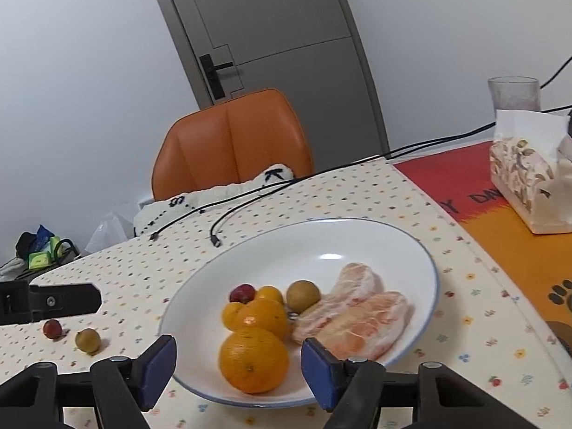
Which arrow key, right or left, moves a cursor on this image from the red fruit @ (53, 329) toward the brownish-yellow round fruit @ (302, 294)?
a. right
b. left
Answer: a
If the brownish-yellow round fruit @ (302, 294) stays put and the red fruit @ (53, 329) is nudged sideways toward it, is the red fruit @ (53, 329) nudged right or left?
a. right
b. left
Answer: a
